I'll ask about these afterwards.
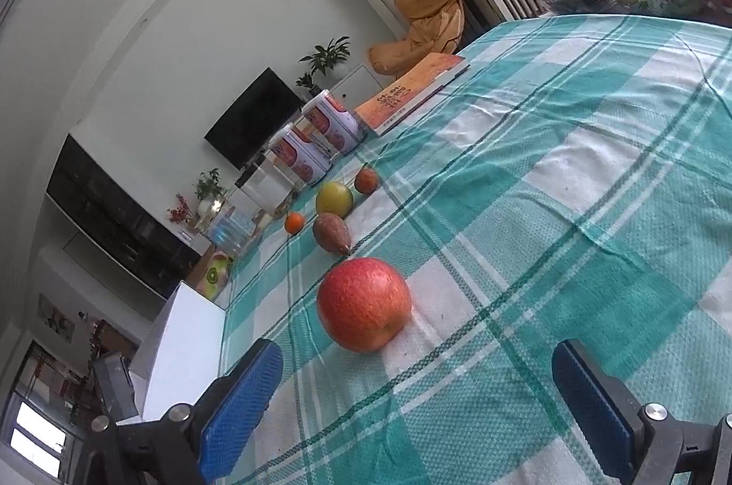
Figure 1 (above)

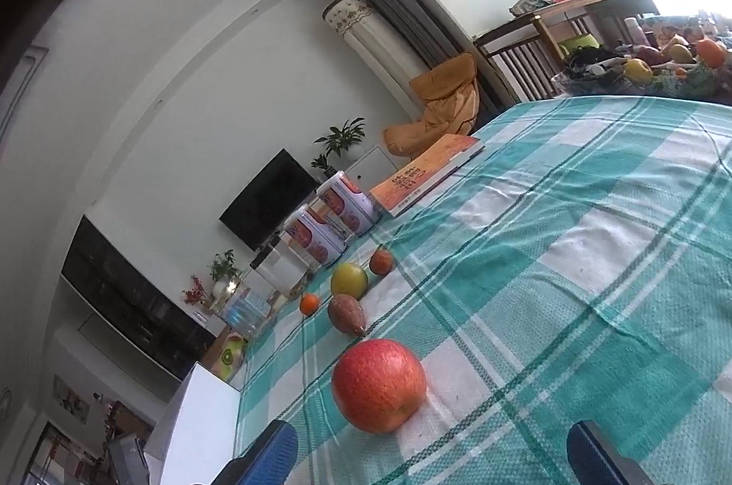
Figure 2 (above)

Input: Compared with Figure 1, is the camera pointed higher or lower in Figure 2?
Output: higher
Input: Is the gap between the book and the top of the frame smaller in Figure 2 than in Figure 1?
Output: no
